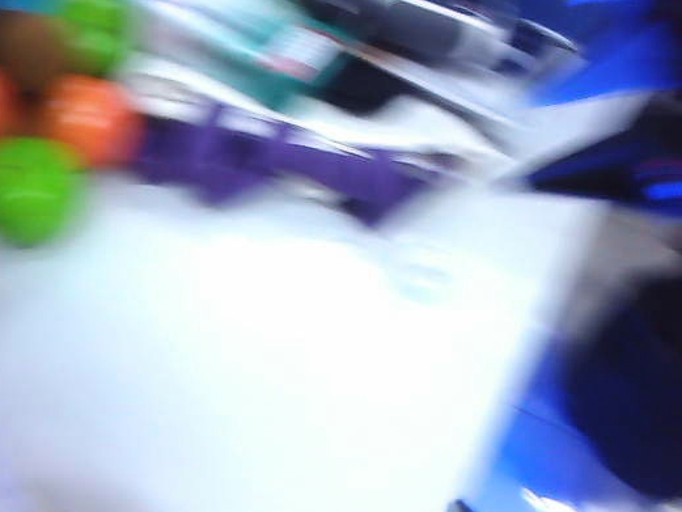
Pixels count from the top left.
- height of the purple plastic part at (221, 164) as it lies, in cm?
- 5.9 cm
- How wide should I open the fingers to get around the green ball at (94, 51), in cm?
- 4.0 cm
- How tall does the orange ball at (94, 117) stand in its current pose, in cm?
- 7.5 cm
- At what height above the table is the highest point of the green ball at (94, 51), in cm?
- 9.5 cm
